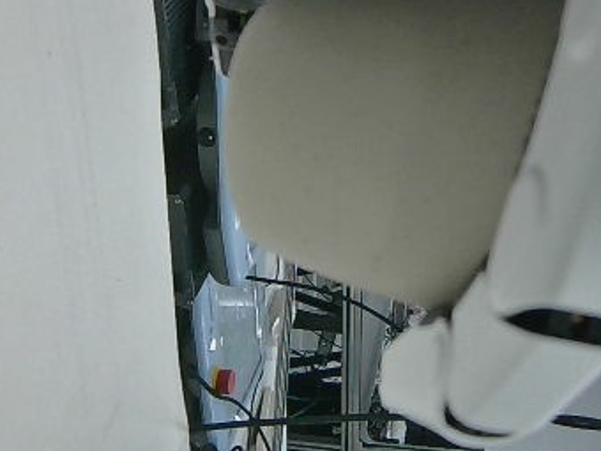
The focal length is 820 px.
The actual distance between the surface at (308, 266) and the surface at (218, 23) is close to 0.069 metres.
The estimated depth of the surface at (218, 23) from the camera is 0.172 metres.
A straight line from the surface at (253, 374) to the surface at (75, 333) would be 0.642 metres long.
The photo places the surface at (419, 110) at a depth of 0.105 metres.
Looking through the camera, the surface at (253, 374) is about 1.128 metres away.
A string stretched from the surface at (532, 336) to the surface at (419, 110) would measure 0.033 metres.
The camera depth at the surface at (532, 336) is 0.091 metres.
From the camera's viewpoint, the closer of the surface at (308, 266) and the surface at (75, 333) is the surface at (308, 266).
